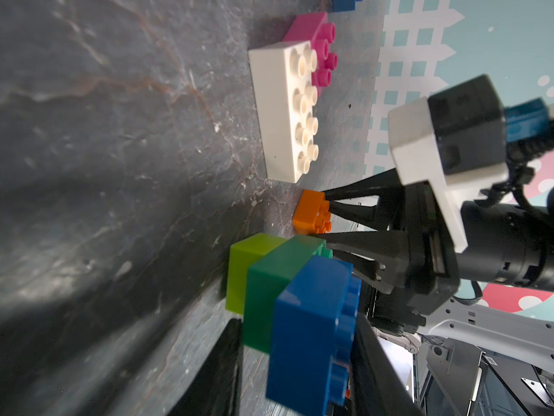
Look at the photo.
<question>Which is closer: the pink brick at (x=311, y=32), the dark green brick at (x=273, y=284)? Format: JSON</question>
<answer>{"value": "dark green brick"}</answer>
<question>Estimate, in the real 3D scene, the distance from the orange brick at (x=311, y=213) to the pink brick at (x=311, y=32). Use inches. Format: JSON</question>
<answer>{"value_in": 4.6}</answer>
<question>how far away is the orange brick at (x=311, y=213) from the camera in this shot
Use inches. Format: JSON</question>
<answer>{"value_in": 7.6}</answer>
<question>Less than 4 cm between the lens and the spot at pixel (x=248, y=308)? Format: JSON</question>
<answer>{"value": false}</answer>
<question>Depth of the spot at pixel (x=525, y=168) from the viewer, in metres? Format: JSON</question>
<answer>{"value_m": 0.119}</answer>
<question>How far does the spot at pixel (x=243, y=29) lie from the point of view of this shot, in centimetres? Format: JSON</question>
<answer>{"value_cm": 10.1}</answer>
